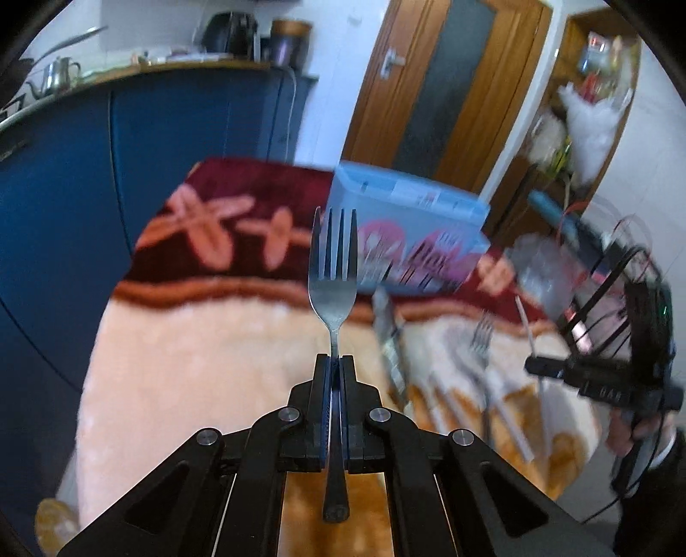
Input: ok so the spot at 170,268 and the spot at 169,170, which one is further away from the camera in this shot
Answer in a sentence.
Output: The spot at 169,170 is farther.
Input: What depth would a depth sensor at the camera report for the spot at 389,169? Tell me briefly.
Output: 137.9 centimeters from the camera.
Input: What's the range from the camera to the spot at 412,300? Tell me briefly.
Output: Roughly 27.8 centimeters.
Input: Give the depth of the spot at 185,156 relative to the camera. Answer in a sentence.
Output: I'd estimate 61.3 centimeters.
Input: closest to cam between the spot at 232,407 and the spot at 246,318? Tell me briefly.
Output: Should be the spot at 232,407.
